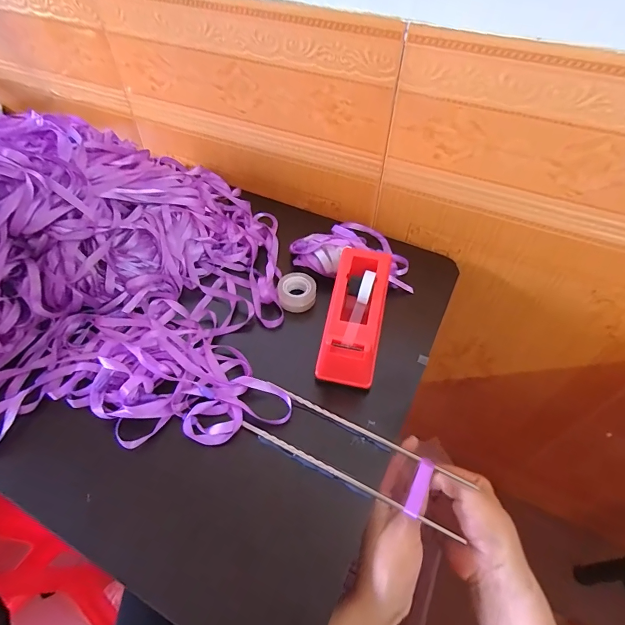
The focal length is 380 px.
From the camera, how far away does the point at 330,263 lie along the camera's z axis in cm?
48.4

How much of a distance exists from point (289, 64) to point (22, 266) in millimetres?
396

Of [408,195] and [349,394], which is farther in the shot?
[408,195]

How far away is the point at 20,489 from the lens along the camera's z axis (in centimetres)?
38.9

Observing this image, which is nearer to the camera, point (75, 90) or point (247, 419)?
point (247, 419)

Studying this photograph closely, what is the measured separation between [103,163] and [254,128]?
223mm

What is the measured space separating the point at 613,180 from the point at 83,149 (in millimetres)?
616

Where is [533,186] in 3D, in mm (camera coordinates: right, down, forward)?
(265, -151, 456)

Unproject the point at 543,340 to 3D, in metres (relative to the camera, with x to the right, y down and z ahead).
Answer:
(0.377, 0.046, 0.620)

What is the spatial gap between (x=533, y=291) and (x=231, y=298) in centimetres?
43.7

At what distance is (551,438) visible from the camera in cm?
77.5

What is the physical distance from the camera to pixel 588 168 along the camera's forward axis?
416mm

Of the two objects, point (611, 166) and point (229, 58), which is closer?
point (611, 166)

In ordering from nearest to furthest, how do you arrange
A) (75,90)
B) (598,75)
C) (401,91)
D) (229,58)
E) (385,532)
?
(385,532) < (598,75) < (401,91) < (229,58) < (75,90)

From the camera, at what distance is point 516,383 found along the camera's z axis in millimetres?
721

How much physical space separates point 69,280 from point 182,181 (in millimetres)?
207

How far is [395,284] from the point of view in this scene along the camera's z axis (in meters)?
0.490

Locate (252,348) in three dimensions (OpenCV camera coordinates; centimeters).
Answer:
(-7.4, 4.4, 46.8)

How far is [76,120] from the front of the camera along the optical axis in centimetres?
54.3

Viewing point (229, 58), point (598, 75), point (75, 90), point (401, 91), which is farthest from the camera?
point (75, 90)

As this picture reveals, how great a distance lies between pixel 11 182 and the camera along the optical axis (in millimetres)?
399

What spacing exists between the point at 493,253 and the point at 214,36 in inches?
18.98

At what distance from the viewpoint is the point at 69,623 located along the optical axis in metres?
0.863
